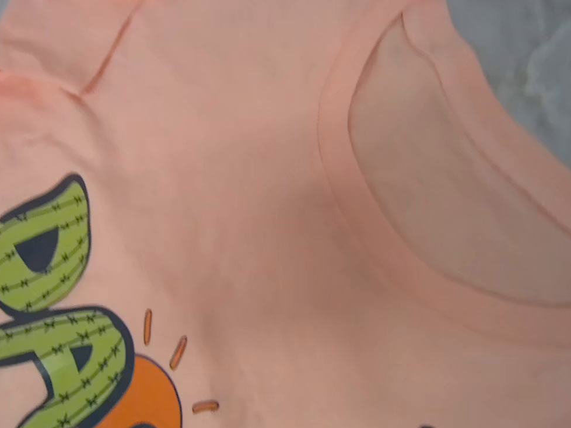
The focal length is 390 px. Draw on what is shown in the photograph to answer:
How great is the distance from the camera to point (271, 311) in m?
0.191

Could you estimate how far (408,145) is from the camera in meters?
0.212

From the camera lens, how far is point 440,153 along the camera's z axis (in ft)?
0.686

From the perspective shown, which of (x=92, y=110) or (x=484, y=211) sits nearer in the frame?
(x=484, y=211)

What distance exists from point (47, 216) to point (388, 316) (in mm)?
194

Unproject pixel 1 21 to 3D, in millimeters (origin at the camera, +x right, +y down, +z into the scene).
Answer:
(-208, -132, 272)

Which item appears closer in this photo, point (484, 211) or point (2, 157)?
point (484, 211)

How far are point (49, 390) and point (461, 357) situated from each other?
0.197m

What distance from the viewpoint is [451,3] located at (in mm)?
238

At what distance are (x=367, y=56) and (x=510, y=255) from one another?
12.3 centimetres

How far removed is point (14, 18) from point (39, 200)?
14.4cm

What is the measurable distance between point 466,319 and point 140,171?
0.182 metres

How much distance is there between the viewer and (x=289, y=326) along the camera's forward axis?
0.188 metres

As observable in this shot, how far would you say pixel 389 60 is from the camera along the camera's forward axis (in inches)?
9.02

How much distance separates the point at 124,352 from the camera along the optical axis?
0.190 meters

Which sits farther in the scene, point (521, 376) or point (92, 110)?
point (92, 110)

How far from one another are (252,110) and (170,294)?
10.7 cm

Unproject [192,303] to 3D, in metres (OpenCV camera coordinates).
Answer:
(-0.048, 0.043, 0.195)

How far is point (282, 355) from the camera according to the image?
0.603ft

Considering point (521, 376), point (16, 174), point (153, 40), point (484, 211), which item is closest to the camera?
point (521, 376)

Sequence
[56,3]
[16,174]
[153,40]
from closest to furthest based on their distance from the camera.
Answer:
[16,174], [153,40], [56,3]

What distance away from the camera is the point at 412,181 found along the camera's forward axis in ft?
0.675

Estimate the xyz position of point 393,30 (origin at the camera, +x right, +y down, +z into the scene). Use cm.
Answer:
(6.0, -9.9, 23.5)
